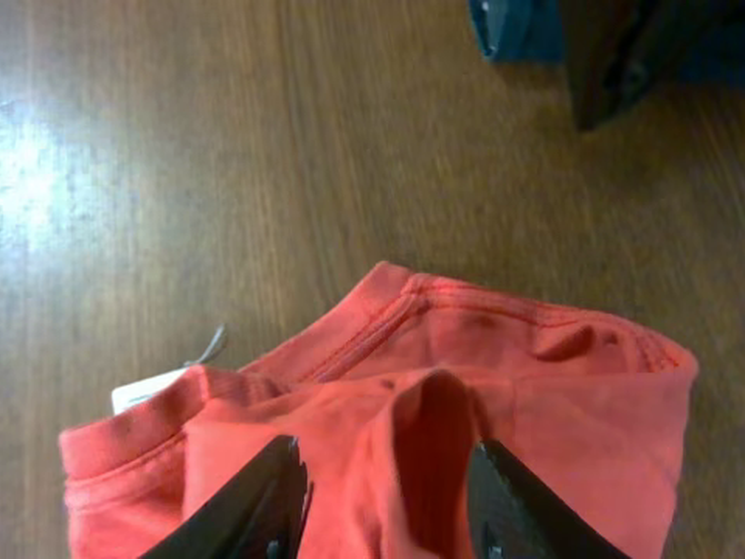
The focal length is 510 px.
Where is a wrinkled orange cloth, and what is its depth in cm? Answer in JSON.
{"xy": [517, 350], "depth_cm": 17.6}
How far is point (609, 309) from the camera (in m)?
0.187
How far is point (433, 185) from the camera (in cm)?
20.2
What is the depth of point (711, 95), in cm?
21.4
